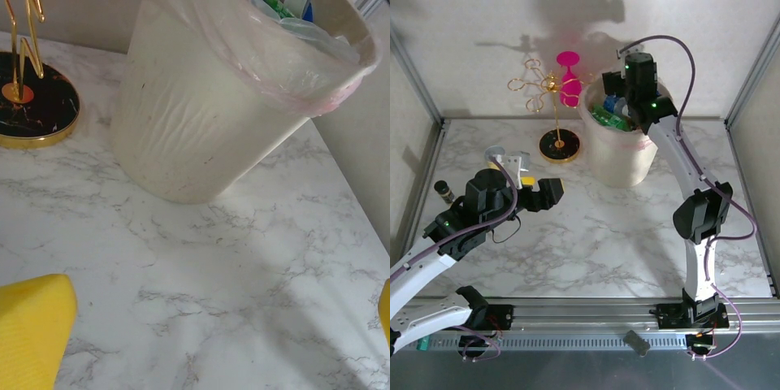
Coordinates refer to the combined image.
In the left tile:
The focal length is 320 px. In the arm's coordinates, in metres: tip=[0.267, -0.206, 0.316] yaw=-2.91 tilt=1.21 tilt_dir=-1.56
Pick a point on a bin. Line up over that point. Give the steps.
Bin: pixel (201, 122)
Where the gripper would land: (70, 382)
Gap right in the image ≈ 0.040 m
Gap up in the image ≈ 0.223 m
Image right, in the arm's axes = (cos(yaw), sin(yaw)) = (cos(-2.91), sin(-2.91)) = (-0.973, -0.230)
Image up, in the arm's axes = (-sin(yaw), cos(yaw)) = (0.230, -0.973)
Move = gap right × image right + gap up × image up = 0.040 × (-0.973, -0.230) + 0.223 × (0.230, -0.973) = (0.012, -0.226) m
Goal = tip + move = (0.267, -0.206) + (0.012, -0.226) = (0.279, -0.432) m
Length of the move = √(0.012² + (-0.226)²) = 0.226 m
Lined up before moving (within 0.02 m)? 0.226 ≥ 0.02, so no
